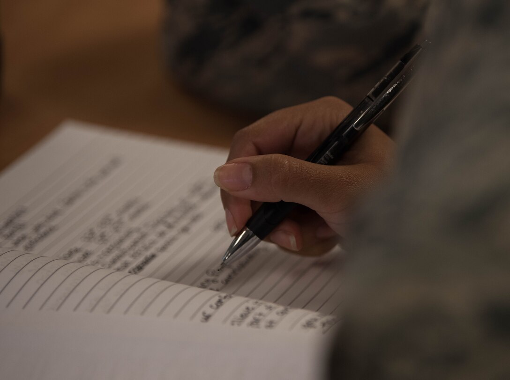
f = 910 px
How far is the pen at (330,150) from where the picture was taken?
a) 200 millimetres
b) 399 millimetres
b
From the camera, how far is pixel (431,63)?
a) 171 millimetres
b) 249 millimetres
c) 364 millimetres
b
Pixel (147,285) or pixel (150,175): which one is nearer the camera?
a) pixel (150,175)
b) pixel (147,285)
b
In three-dimensional space, how far apart are pixel (147,285) and the pen at (330,150)?
a) 100 millimetres
b) 50 millimetres
c) 25 millimetres
d) 199 millimetres
a
Measure the straight-line distance from pixel (53,154) to pixel (150,175).
a) 278 millimetres
b) 59 millimetres
c) 128 millimetres
b
Is distance camera to pixel (53,154) smaller than 690 millimetres?
a) No
b) Yes
b
